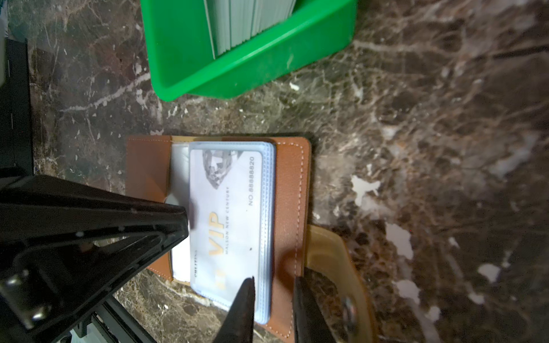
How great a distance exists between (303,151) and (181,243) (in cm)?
10.7

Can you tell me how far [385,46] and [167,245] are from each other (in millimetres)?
148

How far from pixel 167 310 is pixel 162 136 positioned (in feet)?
0.460

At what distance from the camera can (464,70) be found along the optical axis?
0.227 feet

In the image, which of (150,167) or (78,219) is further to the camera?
(150,167)

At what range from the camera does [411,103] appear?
77 mm

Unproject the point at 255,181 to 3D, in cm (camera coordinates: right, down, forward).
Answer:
(-0.9, 0.2, 10.3)

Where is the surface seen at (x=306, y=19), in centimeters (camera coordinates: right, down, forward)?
(1.0, -4.3, 5.5)

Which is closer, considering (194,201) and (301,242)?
(301,242)

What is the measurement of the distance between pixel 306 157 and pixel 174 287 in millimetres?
152

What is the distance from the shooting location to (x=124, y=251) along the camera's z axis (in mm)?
116

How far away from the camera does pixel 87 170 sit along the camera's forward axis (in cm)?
22.9

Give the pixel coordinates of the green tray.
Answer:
(184, 59)

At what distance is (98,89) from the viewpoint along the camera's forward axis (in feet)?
0.666

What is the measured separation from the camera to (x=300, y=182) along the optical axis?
0.095 m

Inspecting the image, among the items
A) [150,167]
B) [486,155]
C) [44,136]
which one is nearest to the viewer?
[486,155]

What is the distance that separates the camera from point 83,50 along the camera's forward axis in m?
0.213

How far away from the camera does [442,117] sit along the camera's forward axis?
2.87 inches
